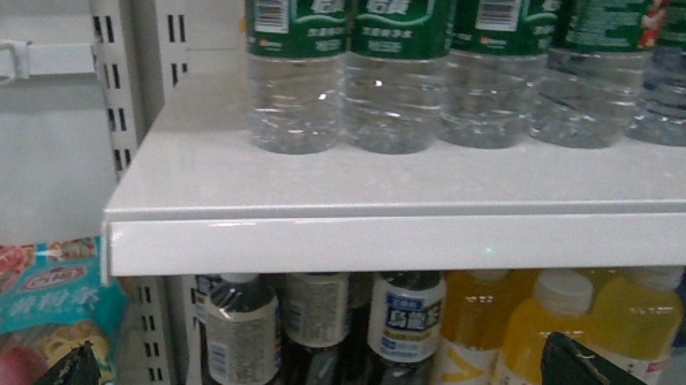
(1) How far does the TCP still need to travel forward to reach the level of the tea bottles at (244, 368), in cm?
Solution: Close to 25.0cm.
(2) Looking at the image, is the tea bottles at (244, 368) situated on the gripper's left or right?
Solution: From what I can see, left.
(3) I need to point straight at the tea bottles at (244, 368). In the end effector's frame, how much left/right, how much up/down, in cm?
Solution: You'd move 2.5cm to the left and 23.7cm down.
